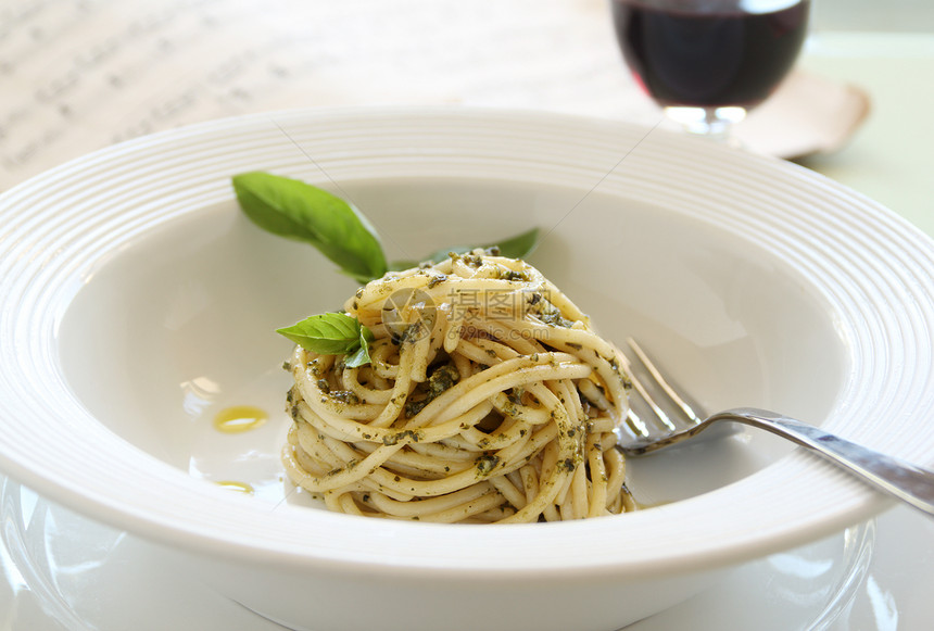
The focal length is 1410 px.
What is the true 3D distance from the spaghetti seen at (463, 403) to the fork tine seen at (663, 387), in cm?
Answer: About 6.4 centimeters
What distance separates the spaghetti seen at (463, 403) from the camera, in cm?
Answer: About 28.3 centimeters
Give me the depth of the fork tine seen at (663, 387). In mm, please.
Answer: About 328 millimeters
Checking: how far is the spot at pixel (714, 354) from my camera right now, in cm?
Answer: About 32.9 centimeters
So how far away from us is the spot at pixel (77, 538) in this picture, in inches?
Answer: About 10.5 inches
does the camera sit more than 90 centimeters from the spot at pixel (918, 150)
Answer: No
